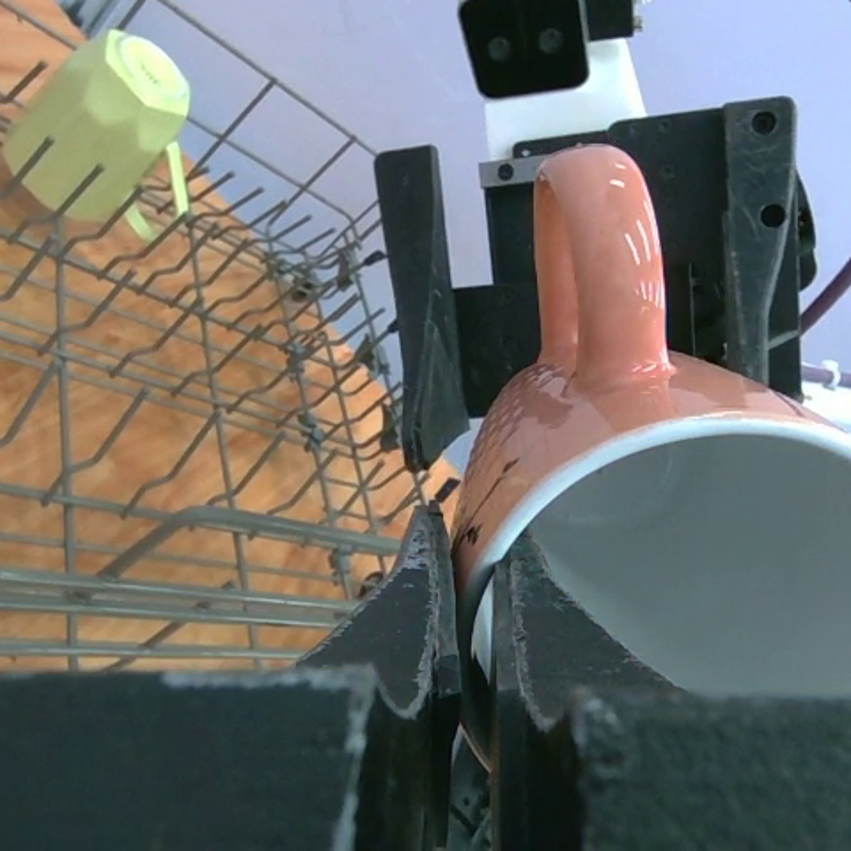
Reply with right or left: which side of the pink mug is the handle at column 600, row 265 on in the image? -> Left.
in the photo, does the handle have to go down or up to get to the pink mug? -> Down.
